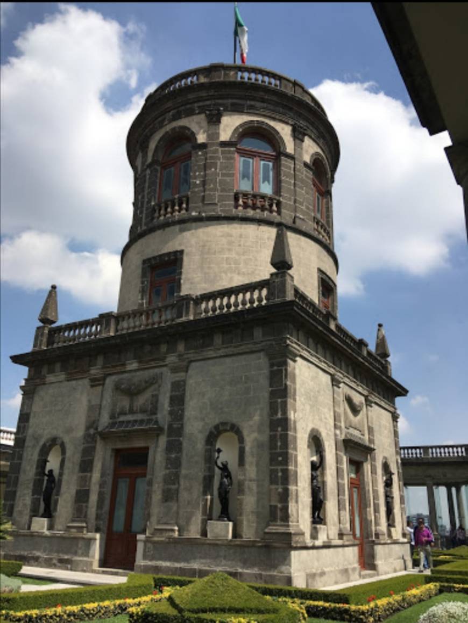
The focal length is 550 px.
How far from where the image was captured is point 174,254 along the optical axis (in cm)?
2070

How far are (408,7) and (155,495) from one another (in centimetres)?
1508

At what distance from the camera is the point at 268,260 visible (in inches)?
801

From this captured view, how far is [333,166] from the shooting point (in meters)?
25.9

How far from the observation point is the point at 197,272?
2012cm

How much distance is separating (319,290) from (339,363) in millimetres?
3662

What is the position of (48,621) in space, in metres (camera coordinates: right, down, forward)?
(-3.39, 5.68, 10.05)

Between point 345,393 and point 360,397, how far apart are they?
1.75 m

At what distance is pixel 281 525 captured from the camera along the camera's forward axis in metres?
13.9

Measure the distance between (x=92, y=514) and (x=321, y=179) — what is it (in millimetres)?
16556

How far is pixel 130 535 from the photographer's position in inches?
666

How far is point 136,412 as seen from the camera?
701 inches

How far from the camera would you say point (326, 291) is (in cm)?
2302

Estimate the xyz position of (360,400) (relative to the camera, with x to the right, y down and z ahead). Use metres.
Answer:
(4.77, 3.35, 20.66)

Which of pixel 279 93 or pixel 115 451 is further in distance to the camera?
pixel 279 93

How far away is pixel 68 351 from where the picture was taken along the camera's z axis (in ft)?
65.8

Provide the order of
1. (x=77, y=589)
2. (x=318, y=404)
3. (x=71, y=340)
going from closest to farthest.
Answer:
(x=77, y=589)
(x=318, y=404)
(x=71, y=340)

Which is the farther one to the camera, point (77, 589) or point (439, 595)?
point (439, 595)

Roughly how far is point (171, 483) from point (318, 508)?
4.32 m

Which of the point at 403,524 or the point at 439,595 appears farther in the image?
the point at 403,524

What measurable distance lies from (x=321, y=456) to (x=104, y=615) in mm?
7778

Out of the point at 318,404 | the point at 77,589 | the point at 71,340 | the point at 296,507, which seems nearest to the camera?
the point at 77,589

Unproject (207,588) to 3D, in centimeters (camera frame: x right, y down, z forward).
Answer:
(-42, 435, 859)
